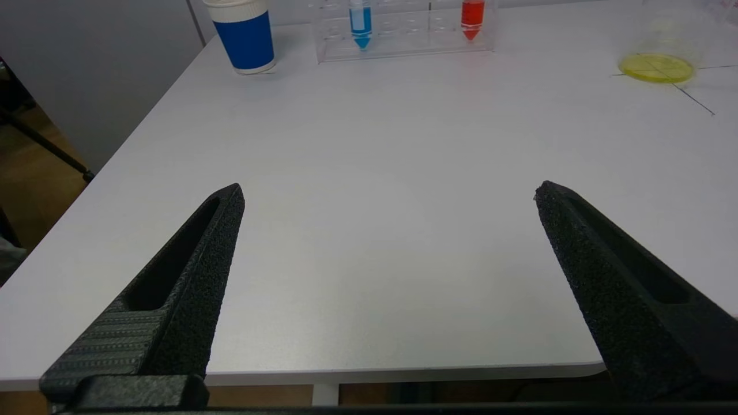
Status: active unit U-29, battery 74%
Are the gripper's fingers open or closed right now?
Wide open

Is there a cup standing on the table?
Yes, there is a cup near the back left of the table.

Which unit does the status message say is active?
The active unit is U-29.

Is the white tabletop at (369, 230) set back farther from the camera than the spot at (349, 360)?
yes

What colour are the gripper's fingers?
Black

